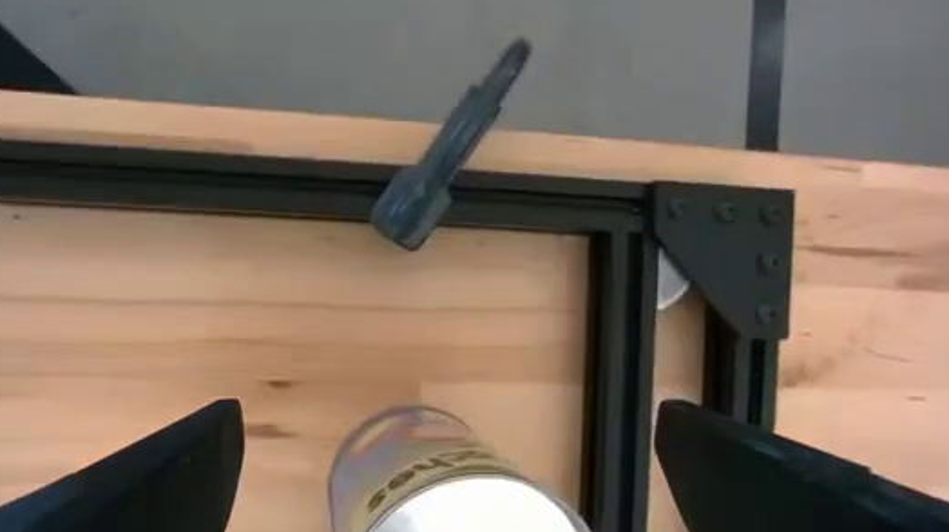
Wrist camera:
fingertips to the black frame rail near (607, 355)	16cm
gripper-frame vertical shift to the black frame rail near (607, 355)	5cm down
